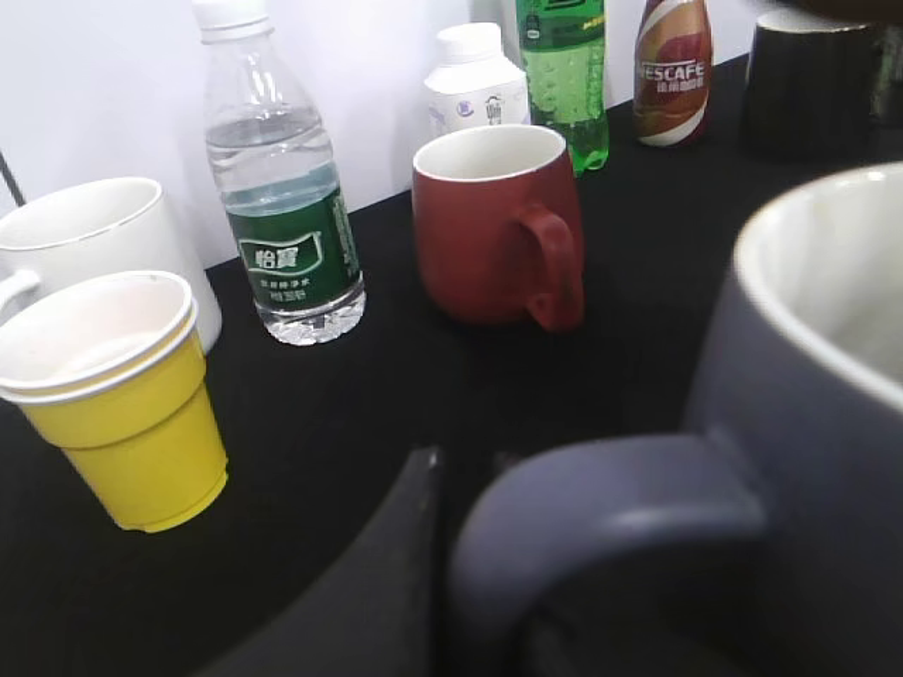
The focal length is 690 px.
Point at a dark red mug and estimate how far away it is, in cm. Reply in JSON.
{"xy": [494, 226], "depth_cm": 32.2}
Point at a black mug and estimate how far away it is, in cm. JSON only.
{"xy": [819, 85], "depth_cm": 44.8}
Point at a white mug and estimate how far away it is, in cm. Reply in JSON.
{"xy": [85, 240], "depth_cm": 31.3}
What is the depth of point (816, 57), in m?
0.439
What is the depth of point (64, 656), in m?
0.224
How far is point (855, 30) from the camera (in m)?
0.427
